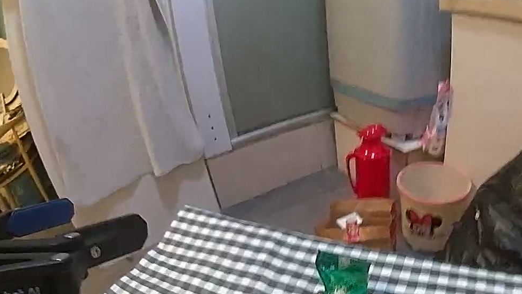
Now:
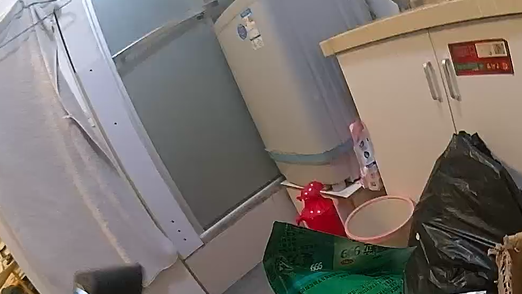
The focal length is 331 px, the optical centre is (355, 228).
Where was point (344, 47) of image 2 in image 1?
[464, 9]
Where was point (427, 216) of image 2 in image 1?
[494, 200]
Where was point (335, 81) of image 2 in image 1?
[435, 36]
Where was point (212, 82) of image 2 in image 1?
out of view
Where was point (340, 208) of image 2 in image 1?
[392, 160]
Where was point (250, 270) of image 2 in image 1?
[271, 191]
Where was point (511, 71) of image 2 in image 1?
out of view
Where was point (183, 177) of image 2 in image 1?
[235, 74]
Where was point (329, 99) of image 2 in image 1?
[424, 51]
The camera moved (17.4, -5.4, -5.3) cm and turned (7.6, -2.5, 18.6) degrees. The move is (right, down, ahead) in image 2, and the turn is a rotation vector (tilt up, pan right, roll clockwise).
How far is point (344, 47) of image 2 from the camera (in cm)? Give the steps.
Match in image 1: (464, 9)
Lens distortion: too large to triangulate
Estimated depth ≈ 83.6 cm
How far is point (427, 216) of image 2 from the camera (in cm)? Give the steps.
Match in image 1: (494, 200)
Lens distortion: too large to triangulate
Estimated depth ≈ 82.7 cm
